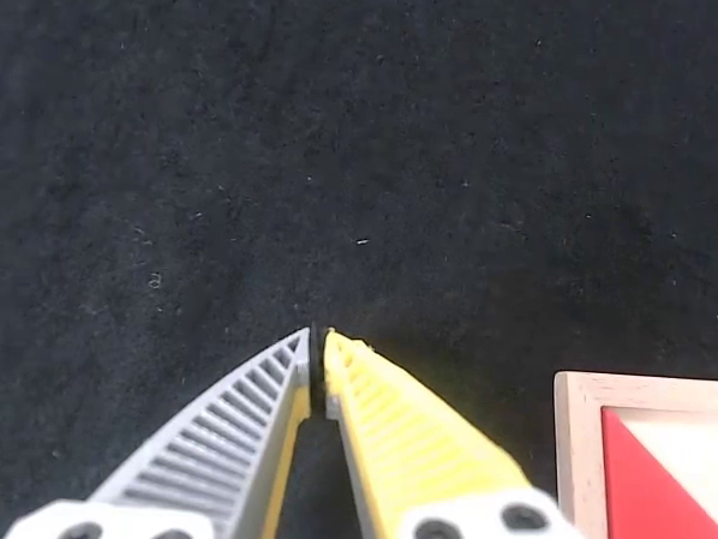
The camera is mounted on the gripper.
Please give distance of the tray seen at column 572, row 437 from pixel column 201, row 414. In inches, please. A rough figure will do.
Answer: 4
What is the true 3D distance from pixel column 47, row 420 to pixel column 658, row 117? In inches, please. A rough figure will do.
Answer: 9
How far back from the lens is the tray seen at column 572, row 437? In inches, please. A rough figure will do.
Answer: 6
Distance of pixel column 85, row 65 relative to pixel column 578, row 487? In inches, please. A rough figure will do.
Answer: 8
Could you estimate how far pixel column 201, row 414 is from the camera? In inches, please. A rough figure will do.
Answer: 4
What's the z-distance of pixel column 578, row 487 from the camera? In inches, please. A rough figure will do.
Answer: 6
